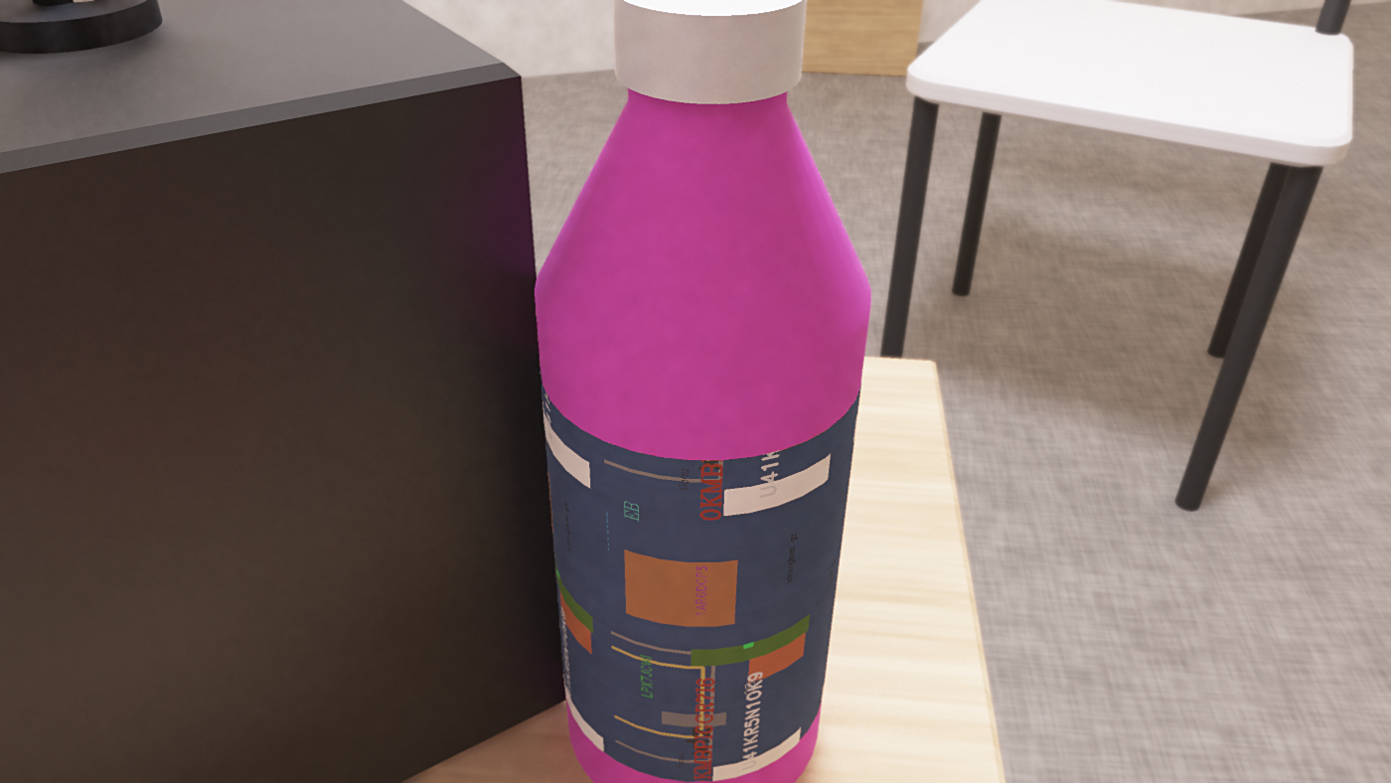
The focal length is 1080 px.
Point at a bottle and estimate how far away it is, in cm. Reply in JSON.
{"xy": [700, 406], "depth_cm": 17.5}
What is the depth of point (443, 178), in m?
0.178
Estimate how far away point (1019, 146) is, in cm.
222.1
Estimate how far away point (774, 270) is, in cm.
17.2
